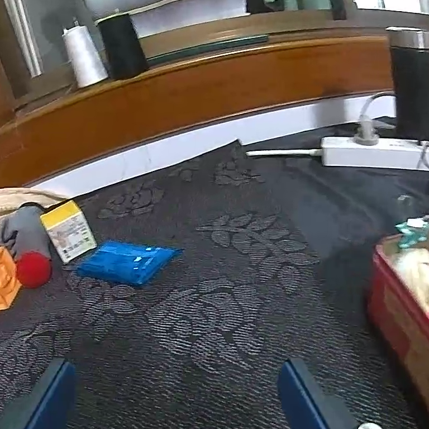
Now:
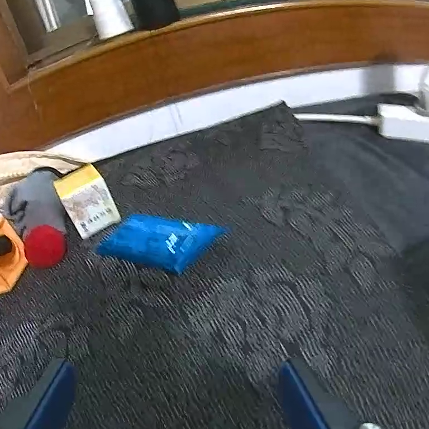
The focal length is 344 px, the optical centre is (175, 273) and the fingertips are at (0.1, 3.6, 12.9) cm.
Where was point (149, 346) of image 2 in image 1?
[118, 342]
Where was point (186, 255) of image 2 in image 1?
[148, 272]
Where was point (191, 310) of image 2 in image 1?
[151, 314]
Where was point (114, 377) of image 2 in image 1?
[89, 368]
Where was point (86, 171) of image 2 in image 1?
[67, 206]
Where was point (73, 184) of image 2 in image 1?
[56, 216]
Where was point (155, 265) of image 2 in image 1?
[123, 281]
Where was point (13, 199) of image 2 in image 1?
[4, 229]
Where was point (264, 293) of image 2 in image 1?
[208, 298]
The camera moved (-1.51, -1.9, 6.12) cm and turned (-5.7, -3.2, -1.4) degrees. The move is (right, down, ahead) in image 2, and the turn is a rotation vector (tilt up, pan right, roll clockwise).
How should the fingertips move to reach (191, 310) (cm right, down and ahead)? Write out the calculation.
Same point in image 1: (151, 314)
Lens distortion: small
Corrected for the turn = (151, 314) rotated by (5.7, 3.2, 1.4) degrees = (170, 279)
Disparity in y = 279 − 310 = -31 px
Pixels from centre = 279 − 273 = 6 px
Depth = (focal length × move down − pixels from centre × move ahead) ÷ disparity = (344 × (-1.9) − 6 × 6.12) ÷ (-31) = (-653.6 − 36.72) ÷ (-31) = -690.32 ÷ (-31) = 22.3 cm
Right of the camera = (x − centre x) × depth ÷ focal length = (191 − 175) × 22.3 ÷ 344 = 1.0 cm
Down from the camera = (y − centre y) × depth ÷ focal length = (310 − 273) × 22.3 ÷ 344 = 2.4 cm
From the fingertips = (right, down, depth) − fingertips = (1.0, 2.4, 22.3) − (0.1, 3.6, 12.9) = (0.9, -1.2, 9.4) cm
Between the fingers? no
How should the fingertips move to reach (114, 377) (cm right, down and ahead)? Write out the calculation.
Same point in image 1: (89, 368)
Lens distortion: small
Corrected for the turn = (89, 368) rotated by (5.7, 3.2, 1.4) degrees = (109, 329)
Disparity in y = 329 − 377 = -48 px
Pixels from centre = 329 − 273 = 56 px
Depth = (focal length × move down − pixels from centre × move ahead) ÷ disparity = (344 × (-1.9) − 56 × 6.12) ÷ (-48) = (-653.6 − 342.72) ÷ (-48) = -996.32 ÷ (-48) = 20.8 cm
Right of the camera ≈ -3.9 cm
Down from the camera ≈ 6.6 cm
From the fingertips = (right, down, depth) − fingertips = (-3.9, 6.6, 20.8) − (0.1, 3.6, 12.9) = (-4.0, 3.0, 7.9) cm
Between the fingers? no
